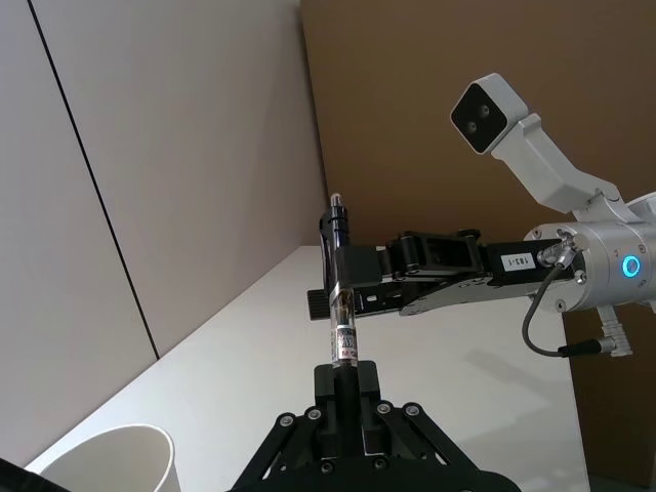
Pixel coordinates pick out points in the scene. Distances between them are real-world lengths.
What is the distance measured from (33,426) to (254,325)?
0.30 meters

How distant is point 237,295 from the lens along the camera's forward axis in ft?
2.44

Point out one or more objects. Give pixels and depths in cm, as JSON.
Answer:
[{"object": "pen", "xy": [342, 318], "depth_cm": 18.4}]

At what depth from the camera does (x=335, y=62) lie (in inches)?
33.74

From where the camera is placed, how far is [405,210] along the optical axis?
910mm

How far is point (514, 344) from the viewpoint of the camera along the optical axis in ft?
1.68

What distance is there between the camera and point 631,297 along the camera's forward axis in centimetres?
25.2

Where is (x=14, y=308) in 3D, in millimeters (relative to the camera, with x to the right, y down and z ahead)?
(-327, 71, 414)

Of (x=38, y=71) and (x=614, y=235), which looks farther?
(x=38, y=71)

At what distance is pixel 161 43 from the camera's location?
0.57 meters

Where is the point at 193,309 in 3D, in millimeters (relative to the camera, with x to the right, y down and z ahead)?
(-219, 111, 645)

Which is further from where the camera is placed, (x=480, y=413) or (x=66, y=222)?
(x=66, y=222)

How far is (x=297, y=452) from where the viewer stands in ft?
0.47

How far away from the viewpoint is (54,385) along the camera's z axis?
451 mm

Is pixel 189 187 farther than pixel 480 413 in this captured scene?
Yes

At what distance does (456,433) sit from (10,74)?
57.2 cm

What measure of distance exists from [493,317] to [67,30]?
652 mm

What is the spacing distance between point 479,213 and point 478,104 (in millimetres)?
580
